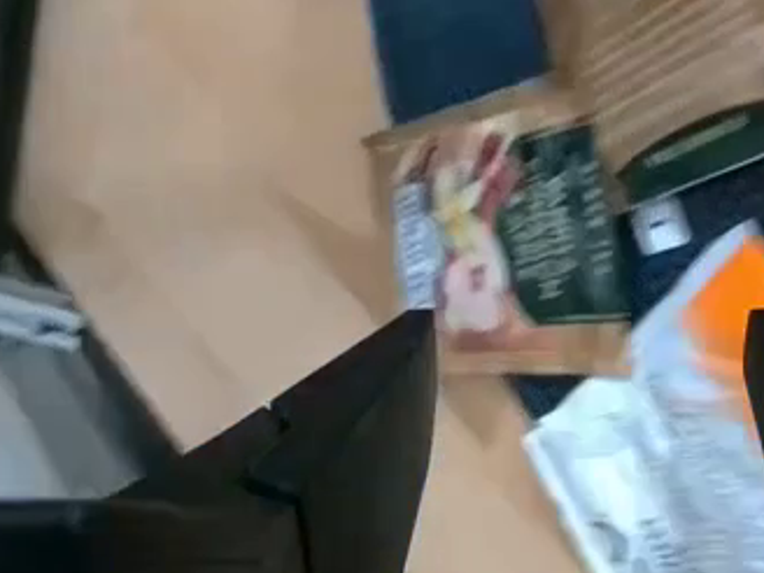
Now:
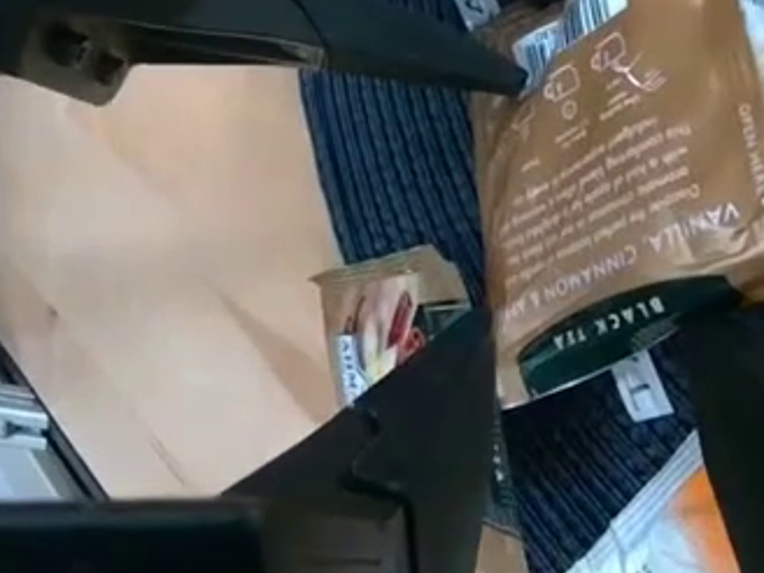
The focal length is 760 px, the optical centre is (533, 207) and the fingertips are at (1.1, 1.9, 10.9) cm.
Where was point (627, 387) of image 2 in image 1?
[647, 223]
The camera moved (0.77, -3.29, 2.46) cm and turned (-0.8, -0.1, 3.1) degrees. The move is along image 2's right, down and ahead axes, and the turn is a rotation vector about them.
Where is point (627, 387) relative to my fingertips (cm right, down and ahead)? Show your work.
Same point in image 1: (647, 223)
Lens distortion: small
Corrected for the turn = (647, 223) rotated by (0.8, 0.1, -3.1) degrees = (649, 206)
Shift in y = 206 - 387 = -181 px
Pixels from centre = 206 - 207 = -1 px
Depth = (focal length · move down - pixels from centre · move ahead) / shift = (760 · (-3.29) - (-1) · 2.46) / (-181) = (-2500.4 - (-2.46)) / (-181) = -2497.94 / (-181) = 13.8 cm
Right of the camera = (x - centre x) · depth / focal length = (627 - 533) · 13.8 / 760 = 1.7 cm
Down from the camera = (y - centre y) · depth / focal length = (387 - 207) · 13.8 / 760 = 3.3 cm
Offset = (right, down, depth) - fingertips = (1.7, 3.3, 13.8) - (1.1, 1.9, 10.9) = (0.6, 1.4, 2.9) cm
If I closed now, would that point be between the fingertips? no
